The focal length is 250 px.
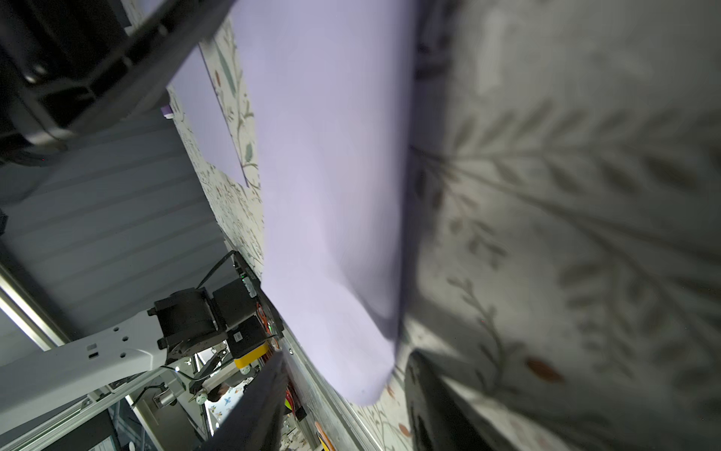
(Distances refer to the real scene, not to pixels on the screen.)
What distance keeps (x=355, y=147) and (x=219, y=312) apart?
416 mm

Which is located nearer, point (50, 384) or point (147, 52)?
point (147, 52)

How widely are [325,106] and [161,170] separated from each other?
0.674 metres

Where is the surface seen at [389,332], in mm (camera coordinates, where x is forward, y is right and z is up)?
(102, 16, -41)

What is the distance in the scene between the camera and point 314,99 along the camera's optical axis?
7.1cm

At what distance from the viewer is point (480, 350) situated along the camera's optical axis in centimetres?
6.9

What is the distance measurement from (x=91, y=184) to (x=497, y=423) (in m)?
0.738

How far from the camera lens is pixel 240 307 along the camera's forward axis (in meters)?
0.404

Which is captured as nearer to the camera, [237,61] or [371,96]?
[371,96]

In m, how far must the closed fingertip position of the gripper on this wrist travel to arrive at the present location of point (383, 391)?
0.057

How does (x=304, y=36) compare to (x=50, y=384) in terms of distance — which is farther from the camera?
(x=50, y=384)

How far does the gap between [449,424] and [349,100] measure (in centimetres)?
8.1

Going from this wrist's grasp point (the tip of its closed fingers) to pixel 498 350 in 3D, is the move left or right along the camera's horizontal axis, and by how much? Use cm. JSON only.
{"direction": "right", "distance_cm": 3.7}

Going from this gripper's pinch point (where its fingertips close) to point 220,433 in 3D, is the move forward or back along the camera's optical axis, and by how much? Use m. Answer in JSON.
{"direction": "back", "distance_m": 0.035}

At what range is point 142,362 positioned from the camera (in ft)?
1.024

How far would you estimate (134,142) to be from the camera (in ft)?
1.776

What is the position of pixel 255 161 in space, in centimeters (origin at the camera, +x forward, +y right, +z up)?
(15.6, -5.8, 3.4)

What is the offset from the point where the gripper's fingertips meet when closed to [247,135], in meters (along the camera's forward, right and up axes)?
(0.052, -0.060, 0.097)

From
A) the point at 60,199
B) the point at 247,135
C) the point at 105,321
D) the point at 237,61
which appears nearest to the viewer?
the point at 237,61

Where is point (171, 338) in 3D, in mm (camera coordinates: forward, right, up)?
(339, -239, -147)

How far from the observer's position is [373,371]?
129 millimetres

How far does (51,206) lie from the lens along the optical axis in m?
0.493

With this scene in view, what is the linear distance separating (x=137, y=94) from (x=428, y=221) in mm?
111

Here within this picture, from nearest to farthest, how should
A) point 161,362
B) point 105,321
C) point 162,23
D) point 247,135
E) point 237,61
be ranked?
point 162,23 → point 237,61 → point 247,135 → point 161,362 → point 105,321

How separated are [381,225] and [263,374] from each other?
59 millimetres

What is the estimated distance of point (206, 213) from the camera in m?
0.664

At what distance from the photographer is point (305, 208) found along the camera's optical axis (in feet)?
0.347
